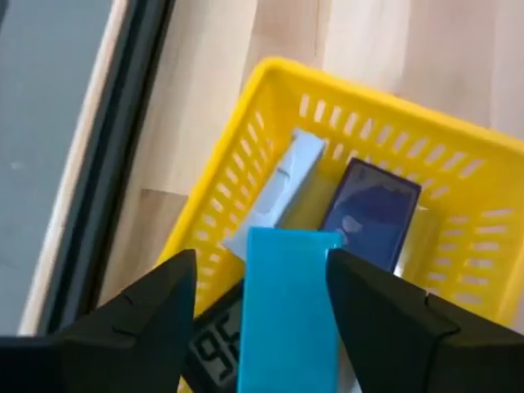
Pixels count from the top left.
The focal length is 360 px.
If pixel rows were numbered from the bottom of the photo upward, which of the white charger block at column 286, row 181 or the small blue block at column 288, row 353 would sit on a higher-numbered row? Format: JSON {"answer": "the white charger block"}
Which of the white charger block at column 286, row 181 or the small blue block at column 288, row 353 has the larger y coordinate if y increases upward in the image? Format: JSON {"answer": "the white charger block"}
